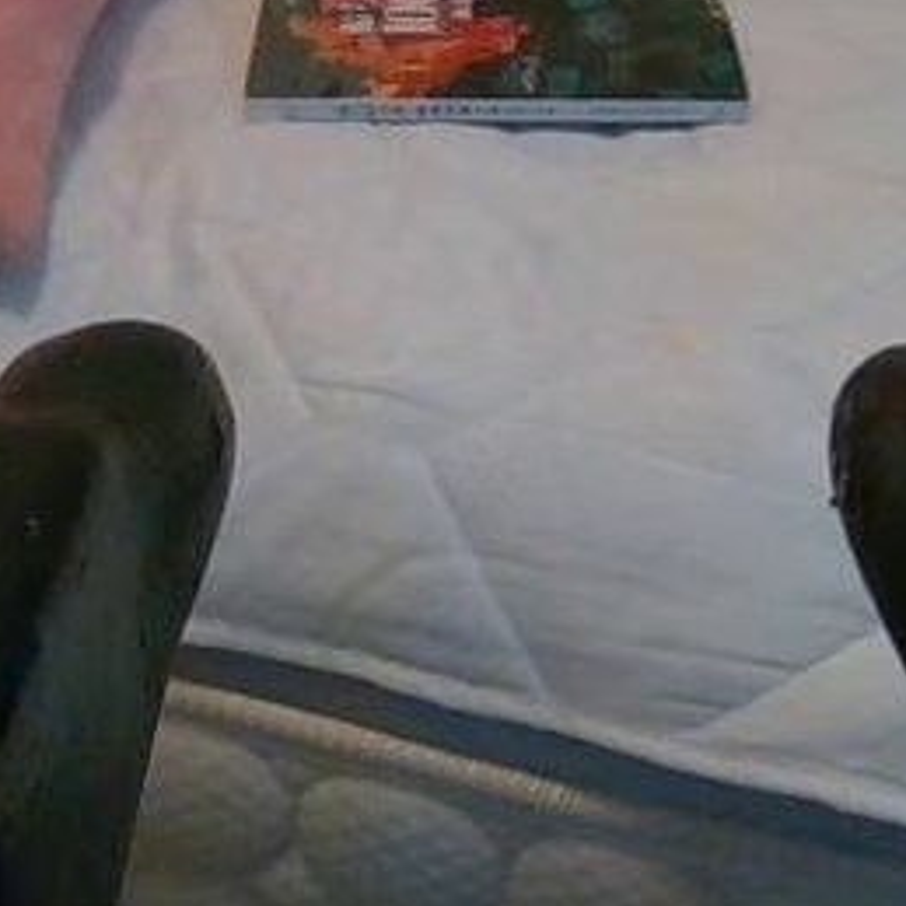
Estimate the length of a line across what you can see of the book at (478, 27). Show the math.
Physical span: about 19.4 cm
Edge pixels: (259, 18), (731, 38)
Span in the image = sqrt((731 - 259)^2 + (38 - 18)^2) = 472 px
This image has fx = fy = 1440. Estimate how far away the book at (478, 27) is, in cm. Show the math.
Depth = focal length * physical span / span in the image = 1440 * 19.4 / 472 = 59.2 cm
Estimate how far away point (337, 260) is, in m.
0.48
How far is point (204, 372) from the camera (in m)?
0.10
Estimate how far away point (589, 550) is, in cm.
41.1
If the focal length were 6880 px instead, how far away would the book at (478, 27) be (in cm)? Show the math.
Depth = focal length * physical span / span in the image = 6880 * 19.4 / 472 = 282.8 cm
